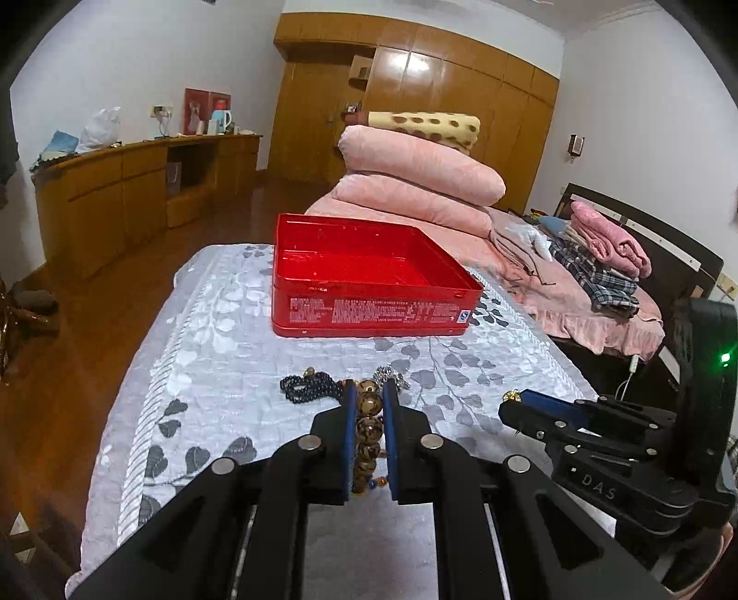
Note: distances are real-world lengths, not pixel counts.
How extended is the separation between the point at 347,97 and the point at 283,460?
3.929 m

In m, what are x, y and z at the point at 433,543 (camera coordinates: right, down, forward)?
(0.043, 0.154, 0.141)

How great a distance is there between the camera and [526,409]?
0.493 feet

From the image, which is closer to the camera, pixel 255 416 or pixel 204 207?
pixel 255 416

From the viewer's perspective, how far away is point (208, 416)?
18.6 centimetres

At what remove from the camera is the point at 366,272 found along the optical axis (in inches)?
17.84

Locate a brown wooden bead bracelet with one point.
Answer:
(368,429)

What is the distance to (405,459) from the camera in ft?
0.230

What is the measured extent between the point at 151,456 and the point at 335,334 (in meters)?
0.216

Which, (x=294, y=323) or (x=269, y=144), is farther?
(x=269, y=144)

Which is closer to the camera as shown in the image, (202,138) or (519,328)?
(519,328)

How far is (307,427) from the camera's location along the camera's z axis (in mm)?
205

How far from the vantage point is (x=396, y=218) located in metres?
0.985

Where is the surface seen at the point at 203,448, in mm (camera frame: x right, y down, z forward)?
(-120, 97, 163)

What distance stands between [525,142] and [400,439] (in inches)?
151.99

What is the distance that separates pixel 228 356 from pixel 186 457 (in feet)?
0.365

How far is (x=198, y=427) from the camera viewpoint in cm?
17.6

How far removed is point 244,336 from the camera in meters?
0.272
